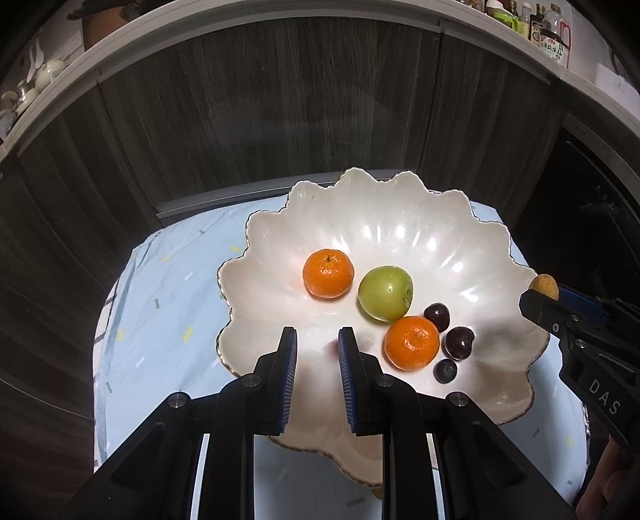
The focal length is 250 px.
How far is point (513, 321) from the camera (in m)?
0.175
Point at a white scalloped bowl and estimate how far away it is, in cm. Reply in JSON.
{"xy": [459, 262], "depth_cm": 24.3}
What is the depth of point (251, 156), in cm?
41.0
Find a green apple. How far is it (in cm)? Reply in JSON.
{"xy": [385, 291], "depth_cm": 19.5}
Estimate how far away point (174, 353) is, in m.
0.209
